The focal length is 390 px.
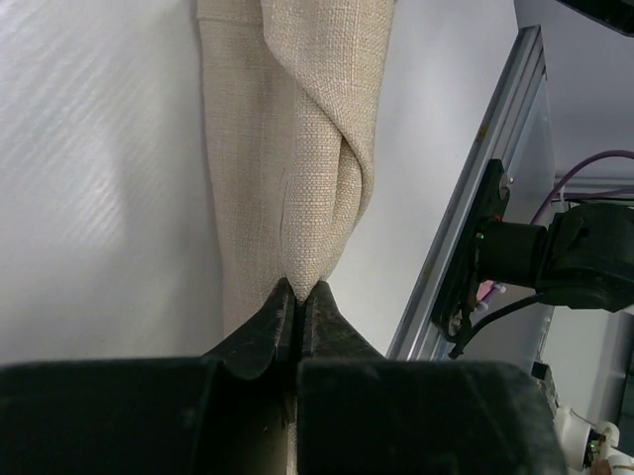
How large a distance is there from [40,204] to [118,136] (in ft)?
0.112

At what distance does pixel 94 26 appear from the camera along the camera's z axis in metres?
0.126

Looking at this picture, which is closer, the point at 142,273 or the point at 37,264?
the point at 37,264

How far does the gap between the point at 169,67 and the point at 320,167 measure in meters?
0.075

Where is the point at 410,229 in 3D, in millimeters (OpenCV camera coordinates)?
(72, -11, 309)

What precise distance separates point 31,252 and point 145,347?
5.6cm

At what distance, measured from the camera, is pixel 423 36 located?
0.931ft

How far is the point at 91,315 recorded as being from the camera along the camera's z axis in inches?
5.44

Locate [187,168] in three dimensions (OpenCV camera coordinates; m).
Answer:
(-0.054, -0.030, 0.158)

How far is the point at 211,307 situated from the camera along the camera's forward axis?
17.6 cm

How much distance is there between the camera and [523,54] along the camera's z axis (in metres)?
0.458

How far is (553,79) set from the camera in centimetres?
52.6

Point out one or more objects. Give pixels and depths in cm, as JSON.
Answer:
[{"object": "cloth", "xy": [298, 148], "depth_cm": 12.3}]

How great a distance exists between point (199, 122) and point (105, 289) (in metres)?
0.075

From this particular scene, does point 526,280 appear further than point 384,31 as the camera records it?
Yes

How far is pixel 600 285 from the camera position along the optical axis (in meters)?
0.310

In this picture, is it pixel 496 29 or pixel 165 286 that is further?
pixel 496 29

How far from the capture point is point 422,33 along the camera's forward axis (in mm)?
282
